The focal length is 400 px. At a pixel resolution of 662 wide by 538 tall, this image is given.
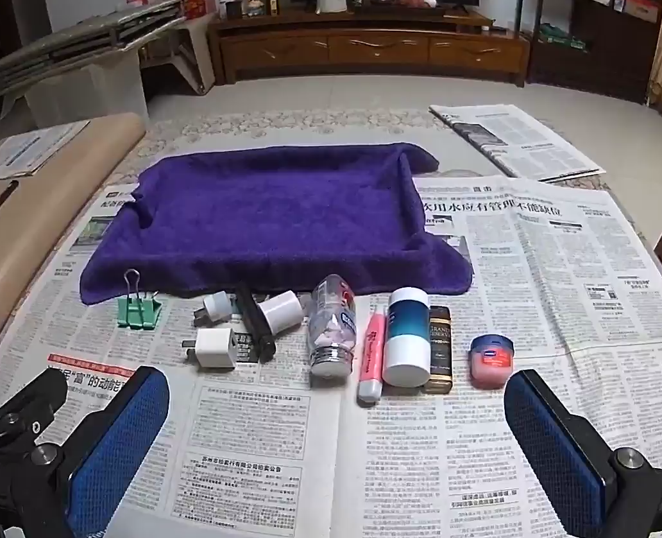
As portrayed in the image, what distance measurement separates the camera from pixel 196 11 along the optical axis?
182.3 cm

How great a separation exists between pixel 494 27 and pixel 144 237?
2392mm

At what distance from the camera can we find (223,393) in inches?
11.33

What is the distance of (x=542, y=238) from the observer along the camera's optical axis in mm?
393

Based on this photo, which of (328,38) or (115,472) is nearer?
(115,472)

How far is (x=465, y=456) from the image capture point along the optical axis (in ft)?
0.80

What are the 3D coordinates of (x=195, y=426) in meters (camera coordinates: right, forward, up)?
(-0.102, 0.268, -0.119)

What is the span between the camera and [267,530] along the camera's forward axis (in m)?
0.21

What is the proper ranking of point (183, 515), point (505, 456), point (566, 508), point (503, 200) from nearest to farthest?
1. point (566, 508)
2. point (183, 515)
3. point (505, 456)
4. point (503, 200)

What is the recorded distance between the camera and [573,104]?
1.80 metres

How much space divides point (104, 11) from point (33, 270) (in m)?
2.65

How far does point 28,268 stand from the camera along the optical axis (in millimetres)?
385

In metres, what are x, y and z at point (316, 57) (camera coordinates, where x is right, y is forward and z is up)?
(-0.082, 1.935, 1.148)

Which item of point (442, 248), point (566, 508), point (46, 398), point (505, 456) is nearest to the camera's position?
point (566, 508)

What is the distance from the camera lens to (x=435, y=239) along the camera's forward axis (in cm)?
34.9

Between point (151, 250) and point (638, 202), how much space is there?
156.8 centimetres

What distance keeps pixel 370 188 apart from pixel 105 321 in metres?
0.33

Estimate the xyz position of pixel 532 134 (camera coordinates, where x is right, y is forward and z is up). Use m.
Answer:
(0.342, 0.581, 0.226)

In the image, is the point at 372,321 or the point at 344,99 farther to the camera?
the point at 344,99

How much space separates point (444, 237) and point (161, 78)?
232.0cm

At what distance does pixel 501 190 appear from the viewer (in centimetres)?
45.1

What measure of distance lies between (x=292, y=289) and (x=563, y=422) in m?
0.29

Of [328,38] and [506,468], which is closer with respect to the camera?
[506,468]
